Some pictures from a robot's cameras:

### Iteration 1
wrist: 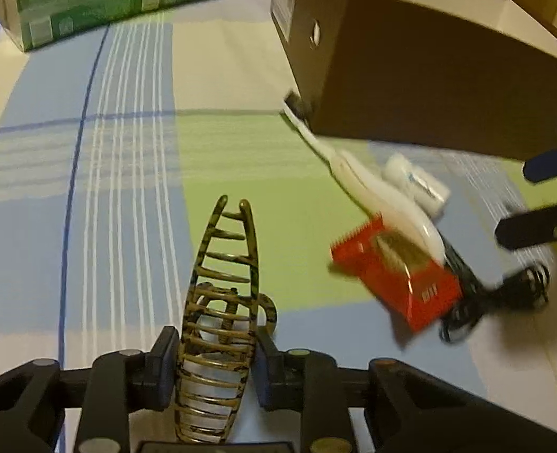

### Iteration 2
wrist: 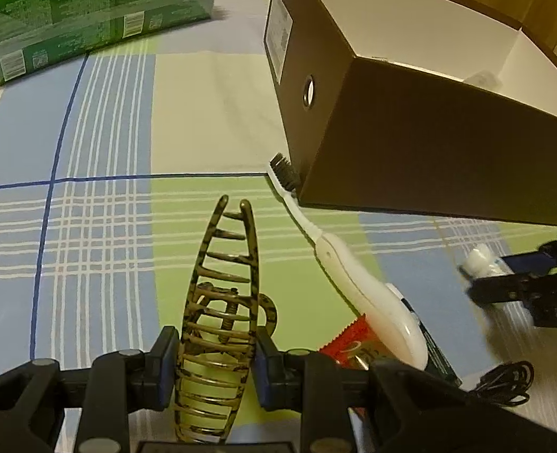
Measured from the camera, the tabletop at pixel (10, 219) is 8.5 in away.
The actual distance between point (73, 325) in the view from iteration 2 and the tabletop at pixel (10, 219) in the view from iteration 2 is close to 3.6 in.
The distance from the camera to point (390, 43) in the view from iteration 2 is 16.8 in.
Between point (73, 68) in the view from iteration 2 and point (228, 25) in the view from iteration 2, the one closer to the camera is point (73, 68) in the view from iteration 2.
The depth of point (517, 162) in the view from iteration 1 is 13.5 in.
